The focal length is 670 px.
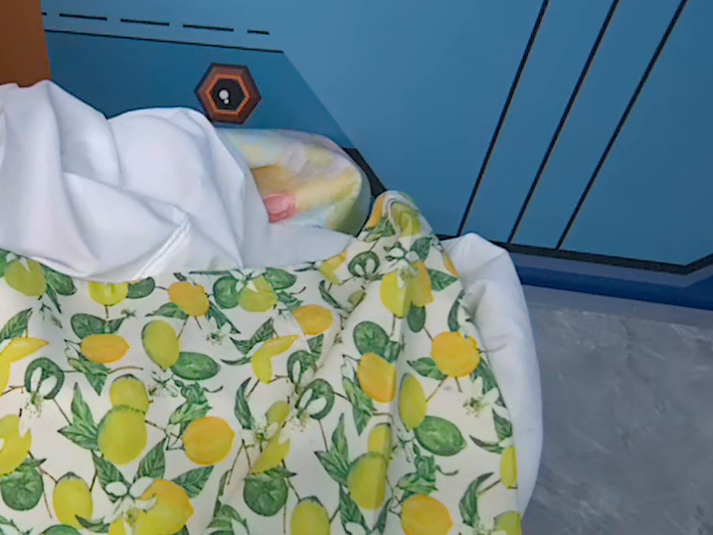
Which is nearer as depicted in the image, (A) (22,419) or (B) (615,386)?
(A) (22,419)

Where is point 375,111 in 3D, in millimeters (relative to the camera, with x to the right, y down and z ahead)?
(6, -101, 506)

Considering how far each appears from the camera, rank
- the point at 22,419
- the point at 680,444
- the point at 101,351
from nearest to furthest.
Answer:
1. the point at 22,419
2. the point at 101,351
3. the point at 680,444

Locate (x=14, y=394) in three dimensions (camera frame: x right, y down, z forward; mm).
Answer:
(-149, 52, 264)

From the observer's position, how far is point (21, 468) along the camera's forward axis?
0.850 feet

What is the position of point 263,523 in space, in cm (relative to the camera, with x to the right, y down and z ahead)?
(-4.0, 10.1, 27.7)

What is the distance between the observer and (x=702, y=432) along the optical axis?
498 mm

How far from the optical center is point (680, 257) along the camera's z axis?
1.926 feet

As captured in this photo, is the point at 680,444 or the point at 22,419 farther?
the point at 680,444

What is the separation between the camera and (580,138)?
20.68 inches

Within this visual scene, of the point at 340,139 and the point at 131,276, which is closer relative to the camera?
the point at 131,276

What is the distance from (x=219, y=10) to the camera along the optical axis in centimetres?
45.5

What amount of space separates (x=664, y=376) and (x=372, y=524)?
30.1 centimetres

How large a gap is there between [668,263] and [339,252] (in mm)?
291

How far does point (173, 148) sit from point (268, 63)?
12.5 centimetres

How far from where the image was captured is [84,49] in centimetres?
46.4

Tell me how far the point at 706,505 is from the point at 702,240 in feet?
0.641

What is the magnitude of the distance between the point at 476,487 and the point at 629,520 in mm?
149

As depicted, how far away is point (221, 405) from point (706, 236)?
41.3cm

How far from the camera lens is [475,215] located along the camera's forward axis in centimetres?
56.3

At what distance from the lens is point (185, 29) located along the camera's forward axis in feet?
1.510

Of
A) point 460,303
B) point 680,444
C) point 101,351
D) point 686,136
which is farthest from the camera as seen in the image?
point 686,136

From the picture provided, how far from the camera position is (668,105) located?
51.2 cm
